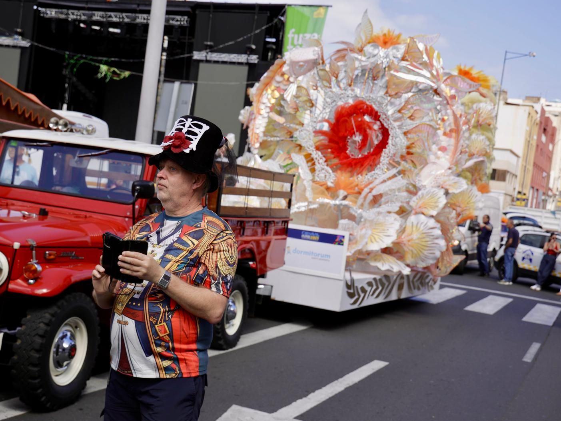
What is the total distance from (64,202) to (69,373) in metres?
1.75

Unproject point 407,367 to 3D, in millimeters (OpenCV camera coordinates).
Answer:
(1491, 1841, 7755)

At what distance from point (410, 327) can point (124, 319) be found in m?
8.47

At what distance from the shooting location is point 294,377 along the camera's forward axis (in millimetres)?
6816

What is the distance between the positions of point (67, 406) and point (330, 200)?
21.9ft

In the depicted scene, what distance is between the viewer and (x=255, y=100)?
39.6 feet

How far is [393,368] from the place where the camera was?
25.1ft

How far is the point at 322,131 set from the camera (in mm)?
11679

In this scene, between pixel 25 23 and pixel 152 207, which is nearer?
pixel 152 207

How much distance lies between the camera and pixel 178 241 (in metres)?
2.57

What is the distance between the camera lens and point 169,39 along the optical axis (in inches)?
1034

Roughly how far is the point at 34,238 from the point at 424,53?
7.90 meters

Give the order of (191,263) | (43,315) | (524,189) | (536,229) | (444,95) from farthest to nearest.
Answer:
(524,189), (536,229), (444,95), (43,315), (191,263)

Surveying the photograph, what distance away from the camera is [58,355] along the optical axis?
4.99 meters

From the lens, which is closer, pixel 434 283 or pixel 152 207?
pixel 152 207

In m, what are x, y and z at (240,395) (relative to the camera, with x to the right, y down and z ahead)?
(-0.36, 1.68, 5.97)

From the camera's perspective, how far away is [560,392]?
24.2 feet

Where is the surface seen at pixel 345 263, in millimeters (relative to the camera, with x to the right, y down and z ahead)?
(899, 730, 9166)

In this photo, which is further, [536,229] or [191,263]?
[536,229]

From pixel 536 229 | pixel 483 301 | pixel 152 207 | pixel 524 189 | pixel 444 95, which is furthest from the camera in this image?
pixel 524 189

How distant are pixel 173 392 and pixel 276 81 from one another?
9819 millimetres

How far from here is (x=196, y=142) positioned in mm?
2608

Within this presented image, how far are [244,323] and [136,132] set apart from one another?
3.27 meters
